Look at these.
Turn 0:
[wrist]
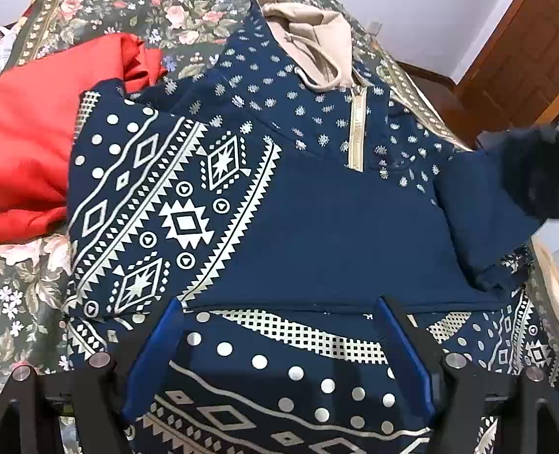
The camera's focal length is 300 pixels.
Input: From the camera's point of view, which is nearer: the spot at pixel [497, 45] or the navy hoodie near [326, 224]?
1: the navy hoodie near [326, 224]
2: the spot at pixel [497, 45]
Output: 1: the navy hoodie near [326, 224]
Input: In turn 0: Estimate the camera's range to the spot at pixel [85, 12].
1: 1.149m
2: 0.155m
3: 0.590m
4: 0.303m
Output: 4: 0.303m
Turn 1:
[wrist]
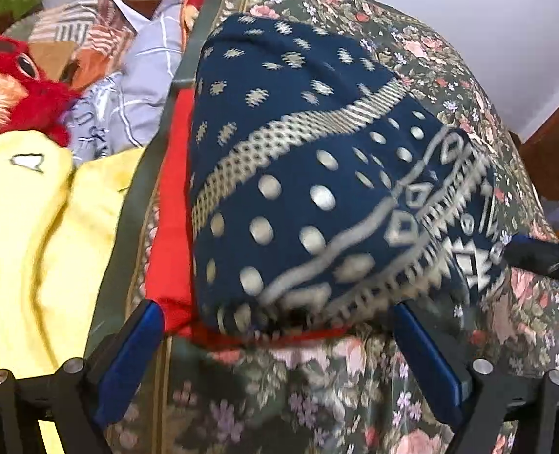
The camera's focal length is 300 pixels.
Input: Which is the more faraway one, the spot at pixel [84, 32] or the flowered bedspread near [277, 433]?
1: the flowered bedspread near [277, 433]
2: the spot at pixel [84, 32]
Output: 2: the spot at pixel [84, 32]
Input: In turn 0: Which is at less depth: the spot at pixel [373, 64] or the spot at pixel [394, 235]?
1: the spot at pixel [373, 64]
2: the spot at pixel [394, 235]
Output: 2: the spot at pixel [394, 235]
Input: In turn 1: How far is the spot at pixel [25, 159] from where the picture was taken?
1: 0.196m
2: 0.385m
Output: 1: 0.196m
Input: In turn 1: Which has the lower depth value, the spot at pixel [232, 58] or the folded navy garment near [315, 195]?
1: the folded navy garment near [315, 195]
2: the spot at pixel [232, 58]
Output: 1: the folded navy garment near [315, 195]
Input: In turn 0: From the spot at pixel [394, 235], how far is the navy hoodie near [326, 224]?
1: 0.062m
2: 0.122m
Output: 1: 0.062m
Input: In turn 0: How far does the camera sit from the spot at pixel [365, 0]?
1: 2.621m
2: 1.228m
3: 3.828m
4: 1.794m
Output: 2: 1.228m
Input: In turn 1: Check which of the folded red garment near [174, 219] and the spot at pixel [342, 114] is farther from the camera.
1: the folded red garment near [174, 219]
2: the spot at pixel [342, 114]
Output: 1: the folded red garment near [174, 219]
